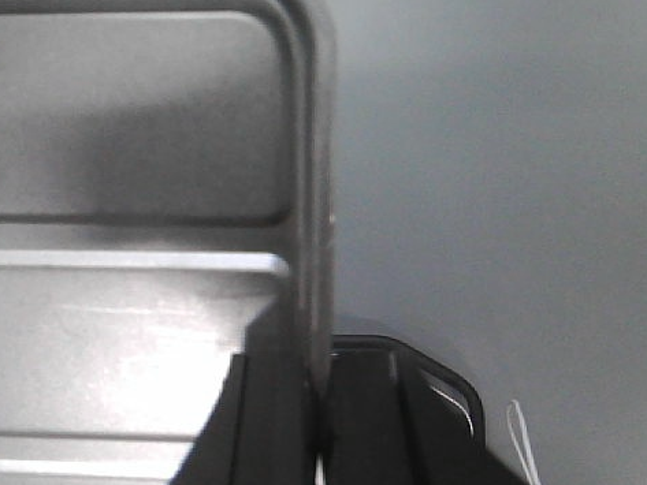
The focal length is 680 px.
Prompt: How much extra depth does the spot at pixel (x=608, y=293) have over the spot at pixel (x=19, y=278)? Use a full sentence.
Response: The range offset of the spot at pixel (x=608, y=293) beyond the spot at pixel (x=19, y=278) is 871 millimetres.

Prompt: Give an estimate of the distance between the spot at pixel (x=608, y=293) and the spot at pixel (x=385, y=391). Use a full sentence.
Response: distance from the spot at pixel (x=608, y=293) to the spot at pixel (x=385, y=391) is roughly 977 millimetres

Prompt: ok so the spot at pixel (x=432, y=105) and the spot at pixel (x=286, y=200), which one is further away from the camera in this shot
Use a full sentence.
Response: Of the spot at pixel (x=432, y=105) and the spot at pixel (x=286, y=200), the camera is farther from the spot at pixel (x=432, y=105).

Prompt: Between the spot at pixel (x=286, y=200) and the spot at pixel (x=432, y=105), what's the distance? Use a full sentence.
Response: Between the spot at pixel (x=286, y=200) and the spot at pixel (x=432, y=105), the distance is 844 millimetres.

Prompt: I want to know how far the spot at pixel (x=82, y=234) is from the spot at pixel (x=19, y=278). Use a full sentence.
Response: As the crow flies, the spot at pixel (x=82, y=234) to the spot at pixel (x=19, y=278) is 14 millimetres.

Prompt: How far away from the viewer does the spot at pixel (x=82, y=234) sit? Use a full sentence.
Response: The depth of the spot at pixel (x=82, y=234) is 116 millimetres.

